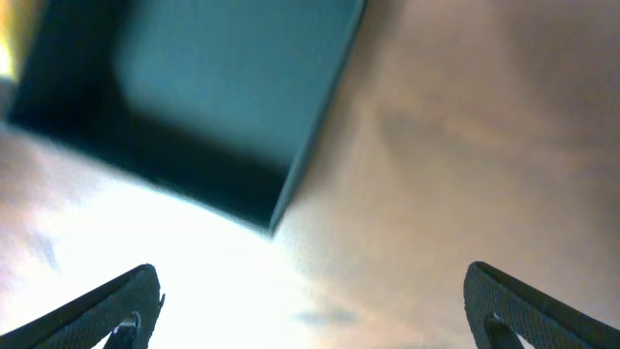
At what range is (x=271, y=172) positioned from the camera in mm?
275

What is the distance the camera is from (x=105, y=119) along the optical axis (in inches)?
10.96

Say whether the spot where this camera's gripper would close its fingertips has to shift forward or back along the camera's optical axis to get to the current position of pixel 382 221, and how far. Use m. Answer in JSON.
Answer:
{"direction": "forward", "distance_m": 0.180}

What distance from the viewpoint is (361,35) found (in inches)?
10.47

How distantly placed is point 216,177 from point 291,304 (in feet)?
0.431

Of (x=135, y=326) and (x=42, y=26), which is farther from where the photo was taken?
(x=42, y=26)

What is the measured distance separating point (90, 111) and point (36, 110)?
0.161ft

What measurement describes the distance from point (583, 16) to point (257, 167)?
300 millimetres

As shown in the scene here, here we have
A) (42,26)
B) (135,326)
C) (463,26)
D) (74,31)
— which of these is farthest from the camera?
(463,26)

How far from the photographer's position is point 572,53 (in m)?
0.260

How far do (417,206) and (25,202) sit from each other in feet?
1.161

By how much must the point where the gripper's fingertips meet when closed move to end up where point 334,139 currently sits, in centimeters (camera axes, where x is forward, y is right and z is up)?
(17.7, 2.4, 6.4)

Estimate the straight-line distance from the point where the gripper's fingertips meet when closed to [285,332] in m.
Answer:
0.218

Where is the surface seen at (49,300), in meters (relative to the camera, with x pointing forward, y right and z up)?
(0.290, -0.240, -0.118)

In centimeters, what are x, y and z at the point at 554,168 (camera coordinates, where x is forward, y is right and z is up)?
(26.6, 21.2, 0.4)

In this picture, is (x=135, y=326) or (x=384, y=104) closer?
(x=135, y=326)

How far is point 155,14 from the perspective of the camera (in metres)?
0.271

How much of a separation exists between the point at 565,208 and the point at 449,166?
10.6 centimetres

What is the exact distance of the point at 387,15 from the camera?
0.264m

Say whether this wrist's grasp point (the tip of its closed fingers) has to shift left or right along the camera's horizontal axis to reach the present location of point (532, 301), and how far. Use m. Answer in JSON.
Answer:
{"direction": "right", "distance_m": 0.049}

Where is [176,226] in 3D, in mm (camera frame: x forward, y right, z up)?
(281, -117, -48)

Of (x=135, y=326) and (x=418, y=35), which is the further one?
(x=418, y=35)

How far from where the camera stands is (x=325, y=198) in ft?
0.902

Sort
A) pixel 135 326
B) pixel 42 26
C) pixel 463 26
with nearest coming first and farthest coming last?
pixel 135 326 → pixel 42 26 → pixel 463 26

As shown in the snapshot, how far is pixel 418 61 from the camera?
0.871 ft

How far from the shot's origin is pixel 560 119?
0.865 feet

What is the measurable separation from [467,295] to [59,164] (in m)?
0.335
